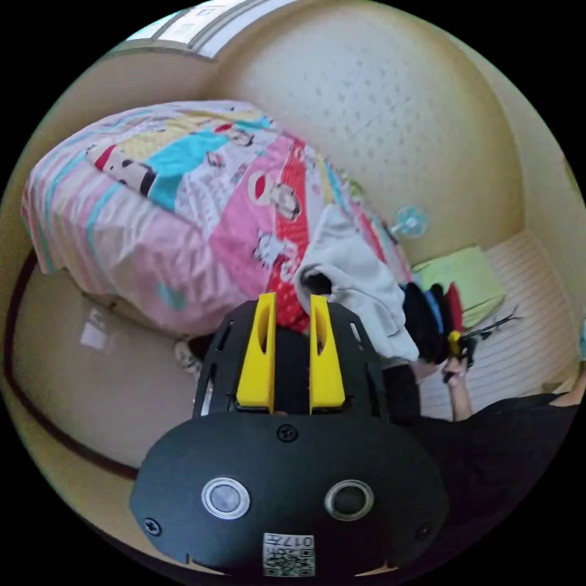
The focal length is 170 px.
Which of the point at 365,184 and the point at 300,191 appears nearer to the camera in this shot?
the point at 300,191

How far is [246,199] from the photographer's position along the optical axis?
0.330 meters

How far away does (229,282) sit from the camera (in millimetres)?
233

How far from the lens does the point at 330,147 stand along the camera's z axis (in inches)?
43.91

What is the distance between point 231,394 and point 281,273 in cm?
24.2

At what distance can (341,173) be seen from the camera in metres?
1.260

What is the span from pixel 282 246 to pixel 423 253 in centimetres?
236.9

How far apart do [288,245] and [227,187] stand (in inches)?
7.27

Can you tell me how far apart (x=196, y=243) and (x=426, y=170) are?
2.042 metres

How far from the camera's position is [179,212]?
19.7 cm

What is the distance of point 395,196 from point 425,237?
28.27 inches

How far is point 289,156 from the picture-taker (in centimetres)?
66.2

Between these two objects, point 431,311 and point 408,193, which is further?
point 408,193

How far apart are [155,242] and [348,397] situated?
264mm

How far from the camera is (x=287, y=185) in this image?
1.638ft

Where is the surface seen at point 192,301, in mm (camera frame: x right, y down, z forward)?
(-152, 4, 229)

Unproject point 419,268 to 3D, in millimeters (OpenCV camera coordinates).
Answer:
(1700, -420, 1998)

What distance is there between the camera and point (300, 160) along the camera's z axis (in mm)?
738

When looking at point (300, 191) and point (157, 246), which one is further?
point (300, 191)

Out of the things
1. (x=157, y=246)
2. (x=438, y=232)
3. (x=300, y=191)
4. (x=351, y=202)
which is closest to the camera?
(x=157, y=246)

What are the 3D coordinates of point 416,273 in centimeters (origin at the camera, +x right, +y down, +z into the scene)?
(166.2, -35.2, 201.5)

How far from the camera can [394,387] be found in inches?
18.94

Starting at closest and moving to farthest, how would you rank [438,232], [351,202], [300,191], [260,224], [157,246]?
1. [157,246]
2. [260,224]
3. [300,191]
4. [351,202]
5. [438,232]
